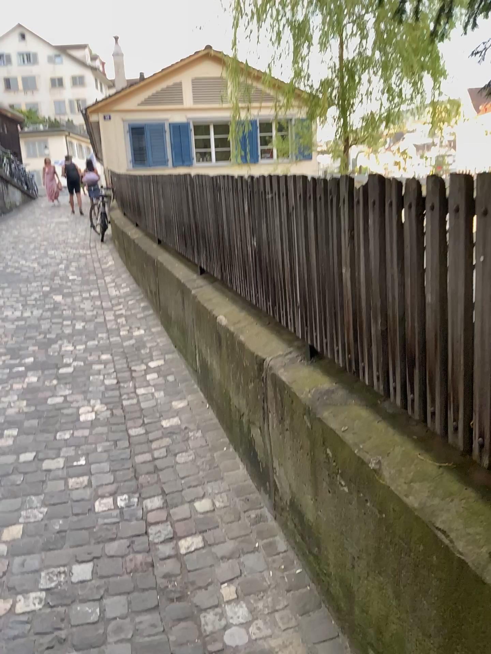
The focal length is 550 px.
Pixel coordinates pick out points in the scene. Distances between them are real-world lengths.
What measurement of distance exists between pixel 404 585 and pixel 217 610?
0.83m

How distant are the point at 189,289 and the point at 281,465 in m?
1.75

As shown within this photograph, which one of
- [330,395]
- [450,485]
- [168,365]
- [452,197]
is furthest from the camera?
[168,365]

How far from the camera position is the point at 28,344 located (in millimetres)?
4516

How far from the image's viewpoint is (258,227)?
2293 mm

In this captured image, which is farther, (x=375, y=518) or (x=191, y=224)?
(x=191, y=224)

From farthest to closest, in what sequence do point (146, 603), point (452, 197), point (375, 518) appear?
point (146, 603)
point (375, 518)
point (452, 197)

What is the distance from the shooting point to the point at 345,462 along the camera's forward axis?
151cm

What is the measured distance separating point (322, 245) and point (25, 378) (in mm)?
2850

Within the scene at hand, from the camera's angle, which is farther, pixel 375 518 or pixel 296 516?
pixel 296 516

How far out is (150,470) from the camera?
268 cm

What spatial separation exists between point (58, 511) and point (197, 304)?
1413 mm

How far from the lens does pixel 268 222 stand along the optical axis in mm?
2168

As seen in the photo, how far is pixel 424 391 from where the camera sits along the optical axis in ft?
4.22

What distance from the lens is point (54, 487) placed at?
8.31ft

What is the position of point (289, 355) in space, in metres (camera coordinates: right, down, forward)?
(0.16, 0.12, 2.10)

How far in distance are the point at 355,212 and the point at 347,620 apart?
120 cm

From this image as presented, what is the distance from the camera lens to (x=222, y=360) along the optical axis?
9.04 ft

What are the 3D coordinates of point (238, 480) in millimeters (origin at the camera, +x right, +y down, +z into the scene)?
(-40, 723, 2541)

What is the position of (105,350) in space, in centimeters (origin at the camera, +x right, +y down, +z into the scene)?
(-113, 20, 435)

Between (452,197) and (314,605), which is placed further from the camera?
(314,605)

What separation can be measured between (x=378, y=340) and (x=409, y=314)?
173mm

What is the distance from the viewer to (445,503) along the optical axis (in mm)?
1166
